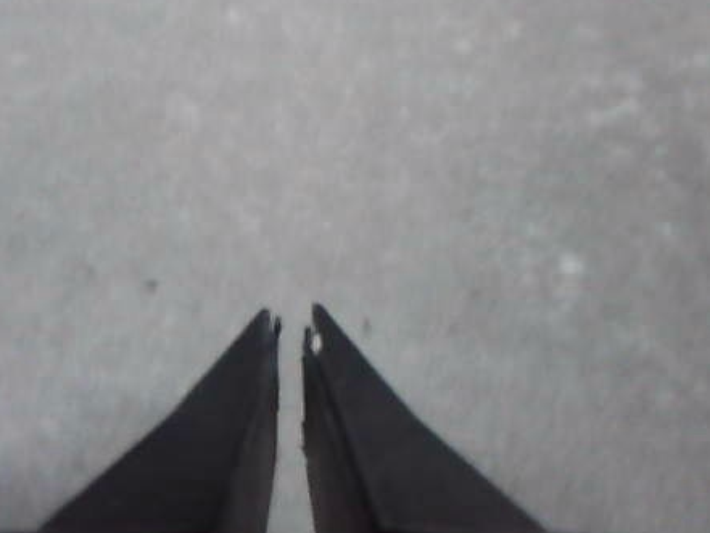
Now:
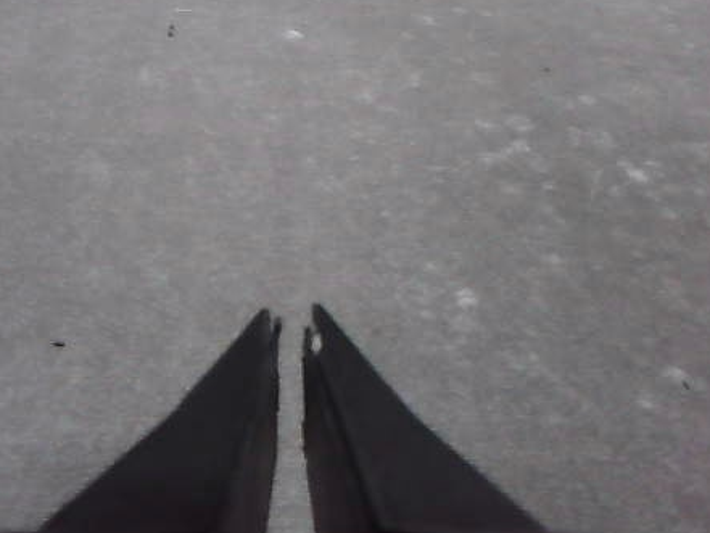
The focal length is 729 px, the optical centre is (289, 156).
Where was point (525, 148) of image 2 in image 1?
[635, 109]
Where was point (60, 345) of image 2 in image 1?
[154, 285]
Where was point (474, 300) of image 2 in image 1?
[579, 266]
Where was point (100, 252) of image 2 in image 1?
[191, 194]
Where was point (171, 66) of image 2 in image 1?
[260, 8]
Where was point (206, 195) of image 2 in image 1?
[297, 143]
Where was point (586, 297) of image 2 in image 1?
[702, 271]
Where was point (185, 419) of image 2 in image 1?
on the gripper
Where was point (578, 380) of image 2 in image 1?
[693, 359]
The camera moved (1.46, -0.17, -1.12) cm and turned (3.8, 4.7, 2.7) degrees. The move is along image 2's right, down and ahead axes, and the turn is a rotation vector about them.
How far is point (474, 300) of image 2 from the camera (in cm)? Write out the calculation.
Match in image 1: (579, 266)
Lens distortion: small
Corrected for the turn = (579, 266) rotated by (-3.8, -4.7, -2.7) degrees = (520, 300)
Disparity in x = 520 − 474 = 46 px
Pixels from centre = 520 − 289 = 231 px
Depth = (focal length × move right − pixels from centre × move ahead) ÷ disparity = (729 × 1.46 − 231 × (-1.12)) ÷ 46 = (1064.34 − (-258.72)) ÷ 46 = 1323.06 ÷ 46 = 28.8 cm
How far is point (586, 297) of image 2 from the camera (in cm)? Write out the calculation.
Match in image 1: (702, 271)
Lens distortion: small
Corrected for the turn = (702, 271) rotated by (-3.8, -4.7, -2.7) degrees = (636, 298)
Disparity in x = 636 − 586 = 50 px
Pixels from centre = 636 − 289 = 347 px
Depth = (focal length × move right − pixels from centre × move ahead) ÷ disparity = (729 × 1.46 − 347 × (-1.12)) ÷ 50 = (1064.34 − (-388.64)) ÷ 50 = 1452.98 ÷ 50 = 29.1 cm
